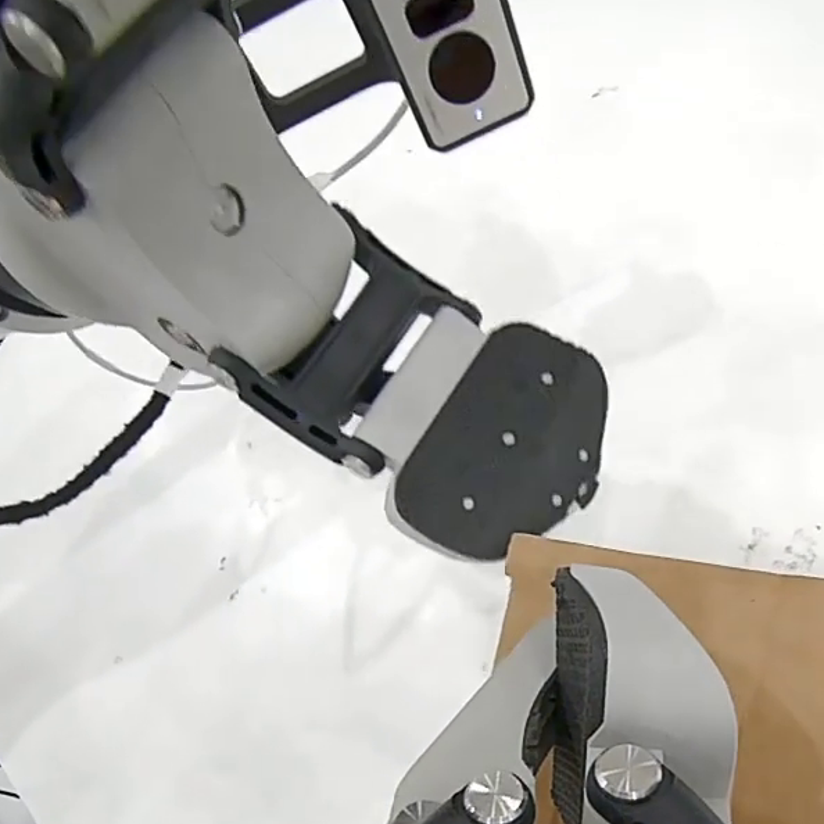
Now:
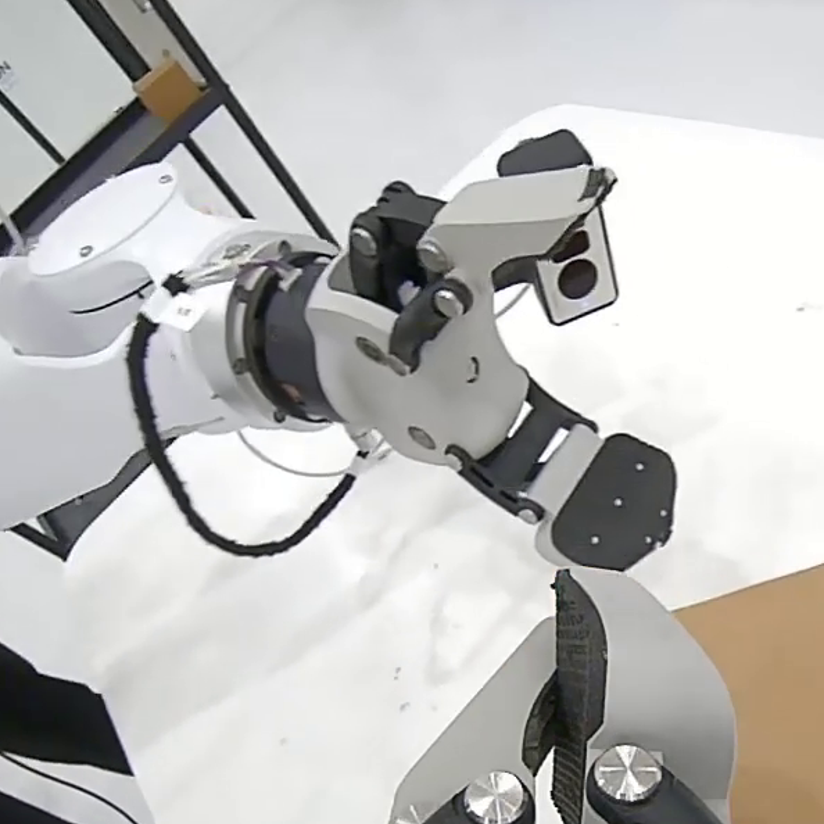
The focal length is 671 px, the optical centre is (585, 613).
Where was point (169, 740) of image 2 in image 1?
[6, 692]
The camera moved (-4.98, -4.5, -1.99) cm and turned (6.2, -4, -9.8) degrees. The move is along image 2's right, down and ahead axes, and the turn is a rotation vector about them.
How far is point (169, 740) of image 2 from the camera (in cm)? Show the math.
Same point in image 1: (6, 692)
Lens distortion: too large to triangulate
Depth ≈ 39.9 cm
